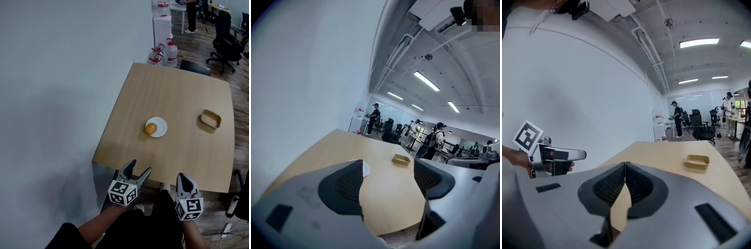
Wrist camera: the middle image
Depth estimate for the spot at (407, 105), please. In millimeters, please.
Roughly 4852 mm from the viewpoint.
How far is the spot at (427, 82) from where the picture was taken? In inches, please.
73.0 in, roughly.
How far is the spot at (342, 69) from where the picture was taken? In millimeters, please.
504 mm from the camera.
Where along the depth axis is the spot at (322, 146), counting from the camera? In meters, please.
About 0.492 m from the camera.
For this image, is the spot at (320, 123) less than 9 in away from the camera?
No
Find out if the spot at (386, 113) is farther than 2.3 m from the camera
Yes
